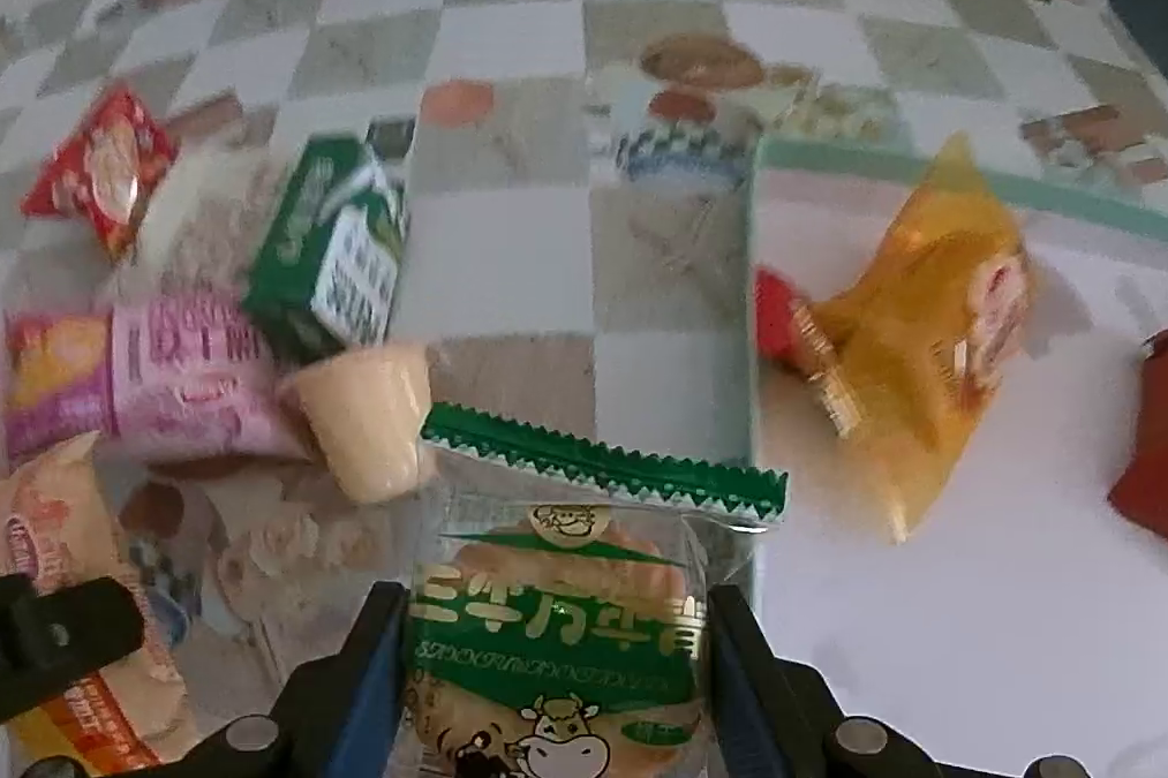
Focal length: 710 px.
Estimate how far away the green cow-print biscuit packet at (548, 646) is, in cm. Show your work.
Physical size ≈ 4.5 cm
Opposite edges: (408, 623), (705, 673)
Apparent size = sqrt((705 - 408)^2 + (673 - 623)^2) = 301 px
Distance from the camera = focal length * physical size / apparent size = 710 * 4.5 / 301 = 10.6 cm
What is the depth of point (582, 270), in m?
0.227
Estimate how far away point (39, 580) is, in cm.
12.1
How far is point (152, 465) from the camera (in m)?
0.209
